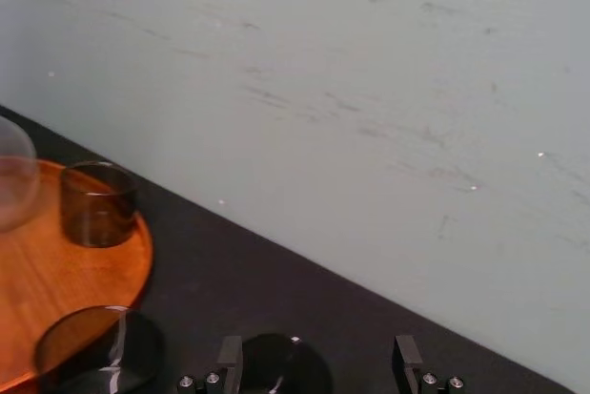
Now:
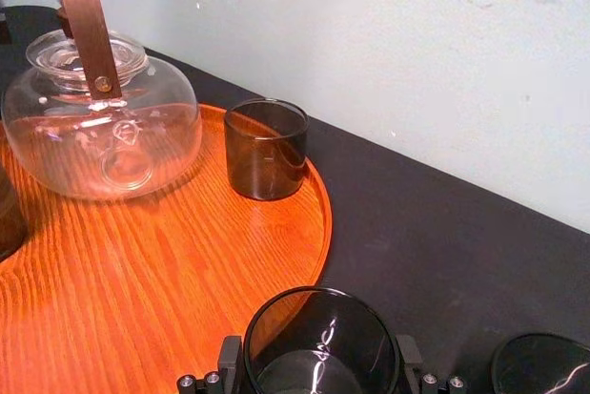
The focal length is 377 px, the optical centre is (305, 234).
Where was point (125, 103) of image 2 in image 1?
out of view
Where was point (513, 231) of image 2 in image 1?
[300, 279]
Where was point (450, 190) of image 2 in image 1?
[259, 248]
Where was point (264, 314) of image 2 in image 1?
[66, 324]
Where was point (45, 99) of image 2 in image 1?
out of view
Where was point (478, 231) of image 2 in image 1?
[274, 278]
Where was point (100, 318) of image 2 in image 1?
out of view
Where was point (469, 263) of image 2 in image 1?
[261, 301]
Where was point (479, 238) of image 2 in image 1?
[274, 283]
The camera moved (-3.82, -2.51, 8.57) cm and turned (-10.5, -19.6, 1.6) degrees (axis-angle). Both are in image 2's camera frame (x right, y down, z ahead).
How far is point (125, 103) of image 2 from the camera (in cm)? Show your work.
Match in image 1: out of view, so can't triangulate
Depth ~ 25.5 cm
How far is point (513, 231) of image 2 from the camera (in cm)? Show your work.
Match in image 1: (300, 279)
Lens distortion: small
Without the rotation = (300, 279) rotated by (10.5, 19.6, -1.6) degrees = (434, 208)
Parallax in x = 434 - 513 = -79 px
Pixels from centre = 434 - 305 = 129 px
Depth = (focal length * move right - pixels from centre * move ahead) / parallax = (377 * (-3.82) - 129 * 8.57) / (-79) = (-1440.14 - 1105.53) / (-79) = -2545.67 / (-79) = 32.2 cm
